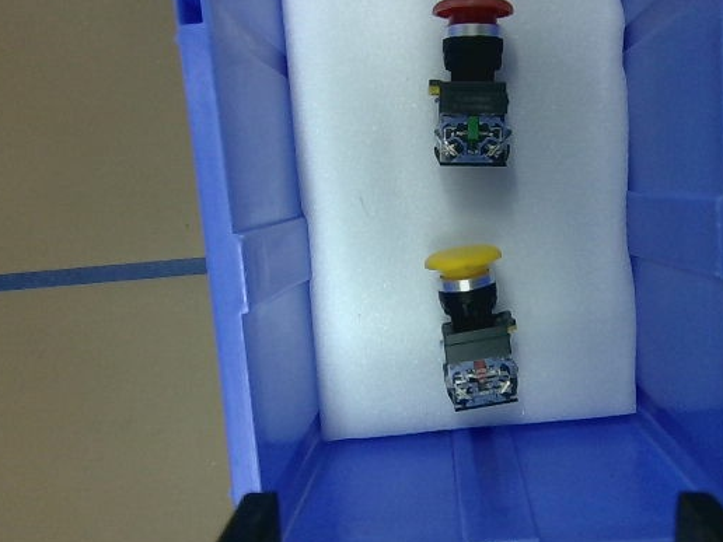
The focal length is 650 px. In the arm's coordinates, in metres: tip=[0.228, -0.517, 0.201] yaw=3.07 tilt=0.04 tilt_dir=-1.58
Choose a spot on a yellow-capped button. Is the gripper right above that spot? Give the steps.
Yellow-capped button: pixel (461, 262)
Going straight down, the gripper lands at: (461, 363)
Error right in the image ~ 0.001 m
Error up in the image ~ 0.049 m
Image right, in the arm's axes = (cos(yaw), sin(yaw)) = (cos(3.07), sin(3.07)) = (-0.997, 0.072)
Image up, in the arm's axes = (-sin(yaw), cos(yaw)) = (-0.072, -0.997)
Move = error right * image right + error up * image up = 0.001 * (-0.997, 0.072) + 0.049 * (-0.072, -0.997) = (-0.005, -0.049) m
New position = tip + move = (0.228, -0.517) + (-0.005, -0.049) = (0.223, -0.566) m
Length of the move = sqrt((-0.005)**2 + (-0.049)**2) = 0.049 m
Lined up (within 0.02 m)? 0.049 >= 0.02, so no
